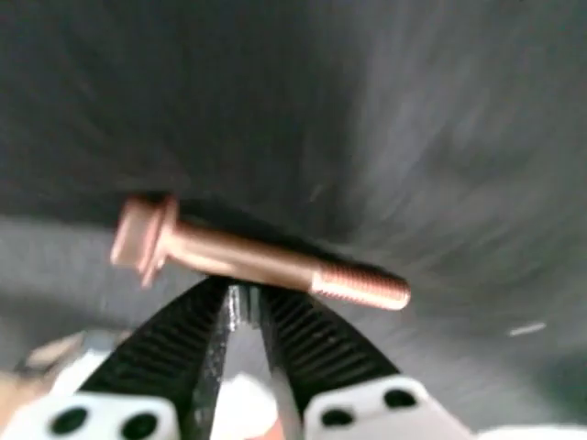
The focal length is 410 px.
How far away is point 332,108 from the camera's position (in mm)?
86

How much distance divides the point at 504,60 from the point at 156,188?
0.266 ft

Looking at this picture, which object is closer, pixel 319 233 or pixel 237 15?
pixel 237 15

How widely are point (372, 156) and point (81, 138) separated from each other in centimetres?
6.6

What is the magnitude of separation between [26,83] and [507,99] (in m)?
0.096

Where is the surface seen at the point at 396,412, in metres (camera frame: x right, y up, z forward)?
(0.019, -0.036, 0.077)

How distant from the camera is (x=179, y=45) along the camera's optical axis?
7.7 centimetres

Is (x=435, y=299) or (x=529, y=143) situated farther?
(x=435, y=299)

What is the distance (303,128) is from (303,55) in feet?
0.053

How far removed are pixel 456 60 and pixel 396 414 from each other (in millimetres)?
66

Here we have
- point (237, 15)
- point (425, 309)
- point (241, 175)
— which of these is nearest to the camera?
point (237, 15)

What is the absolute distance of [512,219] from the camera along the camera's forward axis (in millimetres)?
107

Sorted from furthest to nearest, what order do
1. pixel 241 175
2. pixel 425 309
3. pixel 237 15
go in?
pixel 425 309
pixel 241 175
pixel 237 15

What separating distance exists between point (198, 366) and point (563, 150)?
3.64 inches

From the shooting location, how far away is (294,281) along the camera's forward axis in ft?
0.393

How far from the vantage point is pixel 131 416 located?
0.074 metres

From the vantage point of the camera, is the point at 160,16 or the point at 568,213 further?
the point at 568,213

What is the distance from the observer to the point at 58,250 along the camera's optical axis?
0.124 metres

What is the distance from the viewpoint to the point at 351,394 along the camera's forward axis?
8.0cm

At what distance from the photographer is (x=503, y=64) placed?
0.254ft

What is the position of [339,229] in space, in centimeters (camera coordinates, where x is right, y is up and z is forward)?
(1.3, -0.3, 11.3)

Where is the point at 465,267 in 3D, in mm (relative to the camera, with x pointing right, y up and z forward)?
(51, -15, 123)

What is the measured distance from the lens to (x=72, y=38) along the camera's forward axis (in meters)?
0.076
